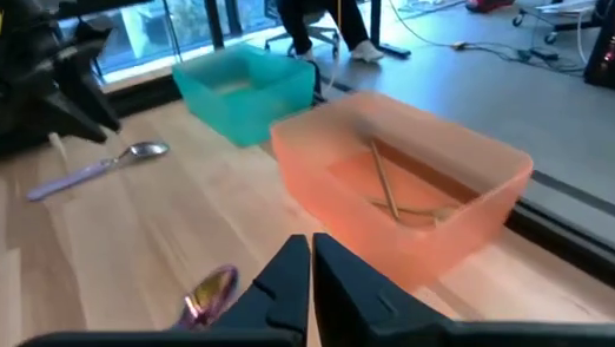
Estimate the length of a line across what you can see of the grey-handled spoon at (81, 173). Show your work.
Real span ≈ 16.2 cm
Edge pixels: (28, 193), (164, 143)
Apparent span = √((164 - 28)² + (193 - 143)²) = 145 px
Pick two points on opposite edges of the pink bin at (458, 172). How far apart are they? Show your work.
Real span ≈ 20.0 cm
Edge pixels: (284, 121), (493, 236)
Apparent span = √((493 - 284)² + (236 - 121)²) = 239 px
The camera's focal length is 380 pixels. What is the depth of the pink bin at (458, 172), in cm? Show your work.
Distance from the camera = focal length · real span / apparent span = 380 · 20.0 / 239 = 31.8 cm
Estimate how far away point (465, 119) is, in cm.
213.7
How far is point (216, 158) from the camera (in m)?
0.451
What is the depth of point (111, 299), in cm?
29.9
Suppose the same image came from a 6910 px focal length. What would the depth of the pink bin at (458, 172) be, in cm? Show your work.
Distance from the camera = focal length · real span / apparent span = 6910 · 20.0 / 239 = 578.2 cm
